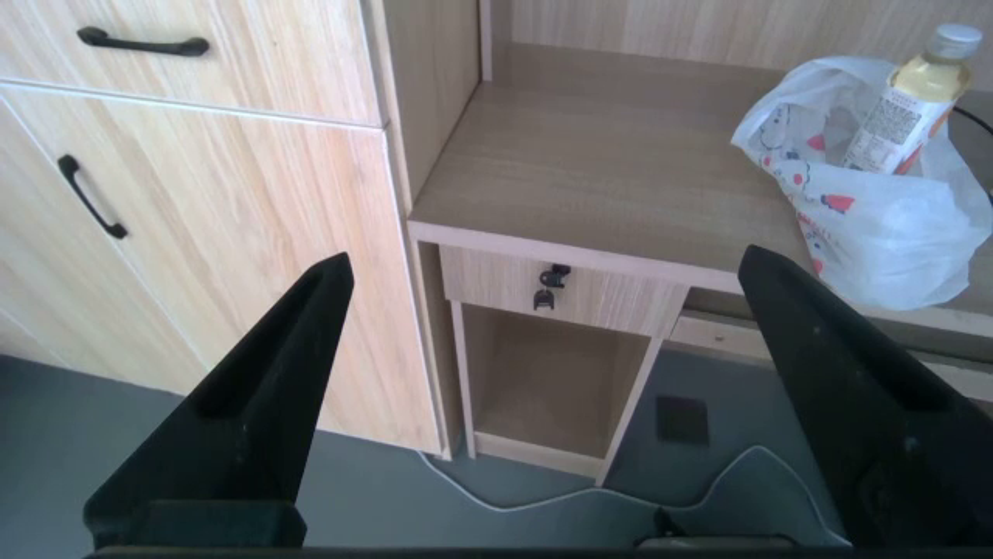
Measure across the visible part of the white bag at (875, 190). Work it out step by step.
Physical size ≈ 29.8 cm
Opposite edges: (795, 68), (947, 299)
Size in the image = √((947 − 795)² + (299 − 68)²) = 277 px
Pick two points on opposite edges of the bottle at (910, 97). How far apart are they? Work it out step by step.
Physical size ≈ 6.3 cm
Opposite edges: (889, 83), (943, 120)
Size in the image = √((943 − 889)² + (120 − 83)²) = 65 px
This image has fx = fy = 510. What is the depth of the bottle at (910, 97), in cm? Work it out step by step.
Depth = focal length × physical size / size in the image = 510 × 6.3 / 65 = 49.4 cm
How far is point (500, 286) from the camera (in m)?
0.60
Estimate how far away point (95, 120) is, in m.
0.52
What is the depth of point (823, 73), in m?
0.58
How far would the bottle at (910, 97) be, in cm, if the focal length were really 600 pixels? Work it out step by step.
Depth = focal length × physical size / size in the image = 600 × 6.3 / 65 = 58.2 cm
